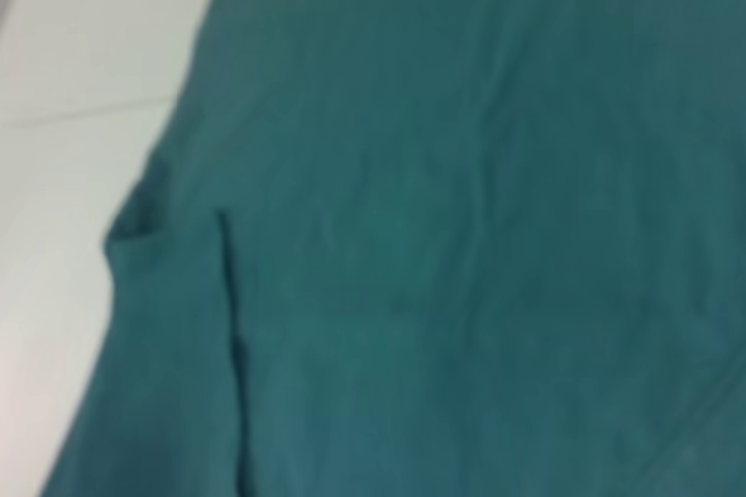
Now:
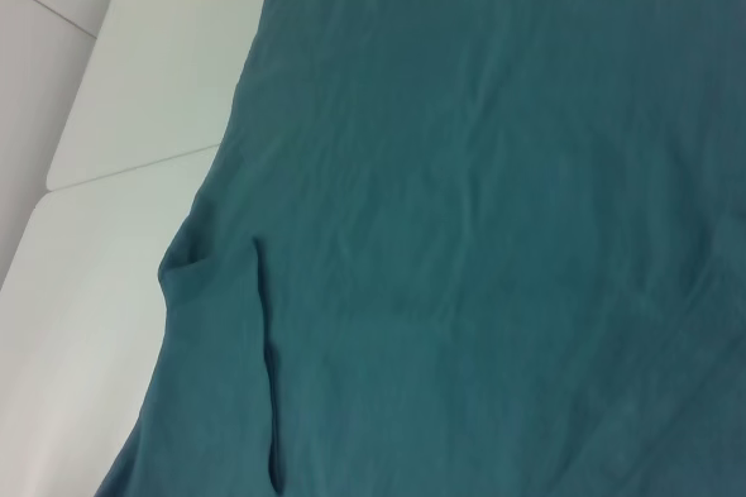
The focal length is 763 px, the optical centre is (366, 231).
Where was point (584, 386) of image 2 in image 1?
[626, 425]
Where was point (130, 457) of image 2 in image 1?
[67, 456]
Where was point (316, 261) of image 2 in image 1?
[293, 245]
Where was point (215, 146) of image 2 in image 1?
[168, 98]
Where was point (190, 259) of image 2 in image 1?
[139, 229]
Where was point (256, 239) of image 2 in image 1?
[219, 213]
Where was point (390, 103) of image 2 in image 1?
[383, 67]
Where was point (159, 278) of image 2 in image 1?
[102, 249]
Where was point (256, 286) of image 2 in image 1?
[219, 268]
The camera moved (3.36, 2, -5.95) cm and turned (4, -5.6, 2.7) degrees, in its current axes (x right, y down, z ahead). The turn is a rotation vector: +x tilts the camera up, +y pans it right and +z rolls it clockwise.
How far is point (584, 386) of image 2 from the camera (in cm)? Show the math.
Same point in image 1: (626, 425)
Lens distortion: small
Corrected for the turn = (626, 425) rotated by (-4, 5.6, -2.7) degrees = (730, 477)
Shift in x = 730 - 584 = 146 px
Pixels from centre = 730 - 366 = 364 px
Depth = (focal length * move right - pixels from centre * move ahead) / shift = (763 * 3.36 - 364 * (-5.95)) / 146 = (2563.68 - (-2165.8)) / 146 = 4729.48 / 146 = 32.4 cm
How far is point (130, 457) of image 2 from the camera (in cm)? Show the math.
Same point in image 1: (67, 456)
Lens distortion: small
Corrected for the turn = (67, 456) rotated by (-4, 5.6, -2.7) degrees = (156, 519)
Shift in y = 519 - 457 = 62 px
Pixels from centre = 519 - 231 = 288 px
Depth = (focal length * move down - pixels from centre * move ahead) / shift = (763 * 2 - 288 * (-5.95)) / 62 = (1526 - (-1713.6)) / 62 = 3239.6 / 62 = 52.3 cm
